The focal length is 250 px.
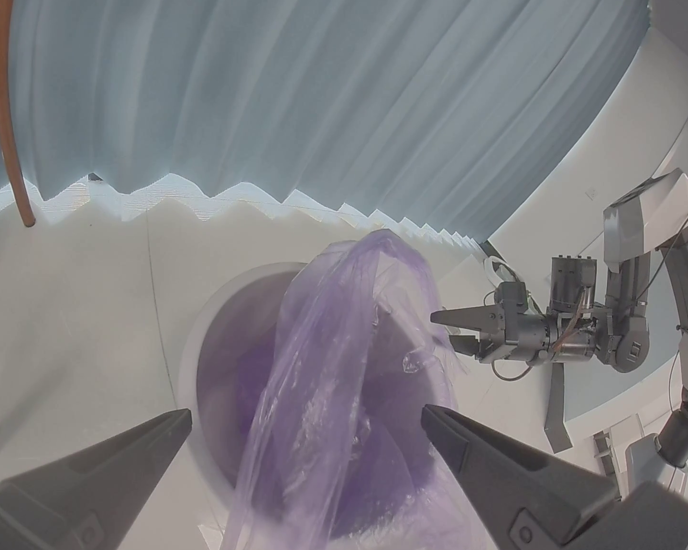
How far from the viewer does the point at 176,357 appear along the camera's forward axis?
0.998 ft

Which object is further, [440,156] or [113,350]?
[440,156]

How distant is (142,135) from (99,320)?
0.356 m

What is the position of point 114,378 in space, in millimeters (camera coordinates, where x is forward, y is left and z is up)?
(231, 307, -140)

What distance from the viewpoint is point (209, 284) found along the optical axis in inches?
16.38

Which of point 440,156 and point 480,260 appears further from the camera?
point 480,260

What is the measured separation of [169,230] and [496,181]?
1486 millimetres

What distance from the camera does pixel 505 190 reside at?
1.367m

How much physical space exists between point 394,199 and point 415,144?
0.240 metres

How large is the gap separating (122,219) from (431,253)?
1.126 m

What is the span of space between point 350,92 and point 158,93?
445 mm

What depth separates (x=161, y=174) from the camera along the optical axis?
1.518ft

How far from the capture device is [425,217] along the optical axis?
3.930ft

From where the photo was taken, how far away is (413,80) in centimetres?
58.8

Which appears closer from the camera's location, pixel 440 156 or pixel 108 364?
pixel 108 364

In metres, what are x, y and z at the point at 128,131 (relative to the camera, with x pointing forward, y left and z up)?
(0.314, 0.380, 0.278)

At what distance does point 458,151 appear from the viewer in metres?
0.910

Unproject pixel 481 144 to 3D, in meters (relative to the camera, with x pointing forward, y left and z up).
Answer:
(0.930, -0.586, 0.544)

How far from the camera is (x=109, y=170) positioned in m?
0.348

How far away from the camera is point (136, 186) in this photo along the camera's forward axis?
0.400 meters

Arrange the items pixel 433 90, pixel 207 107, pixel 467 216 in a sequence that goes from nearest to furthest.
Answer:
pixel 207 107, pixel 433 90, pixel 467 216

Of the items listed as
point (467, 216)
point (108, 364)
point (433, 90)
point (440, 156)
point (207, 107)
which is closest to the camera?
point (108, 364)

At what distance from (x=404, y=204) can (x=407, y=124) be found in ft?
1.224
